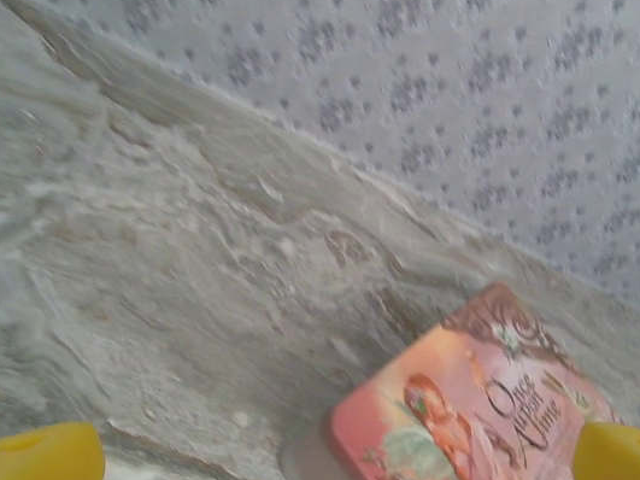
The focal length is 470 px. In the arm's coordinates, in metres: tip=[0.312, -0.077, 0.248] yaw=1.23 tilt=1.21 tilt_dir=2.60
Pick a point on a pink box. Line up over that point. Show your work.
Pink box: pixel (440, 463)
Going straight down, the gripper lands: below the picture
Offset right in the picture ≈ 0.151 m
Offset up in the picture ≈ 0.065 m
Picture right, in the arm's axes = (cos(yaw), sin(yaw)) = (cos(1.23), sin(1.23)) = (0.334, 0.942)
Picture up, in the arm's axes = (-sin(yaw), cos(yaw)) = (-0.942, 0.334)
Move = offset right · picture right + offset up · picture up = 0.151 · (0.334, 0.942) + 0.065 · (-0.942, 0.334) = (-0.011, 0.164) m
Goal = tip + move = (0.312, -0.077) + (-0.011, 0.164) = (0.301, 0.087) m
Distance to move = √((-0.011)² + 0.164²) = 0.164 m
Lined up already (within 0.02 m)? 0.164 ≥ 0.02, so no
